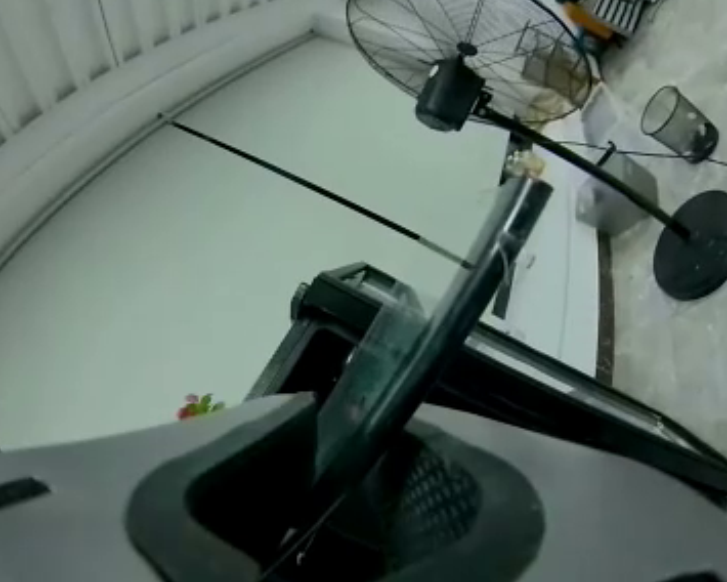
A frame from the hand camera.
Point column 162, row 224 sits 1193 millimeters from the camera.
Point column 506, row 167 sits 1846 millimeters from the camera.
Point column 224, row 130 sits 1517 millimeters from the camera.
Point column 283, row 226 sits 1299 millimeters from the camera.
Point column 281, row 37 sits 1992 millimeters from the camera.
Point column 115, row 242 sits 1112 millimeters from the camera.
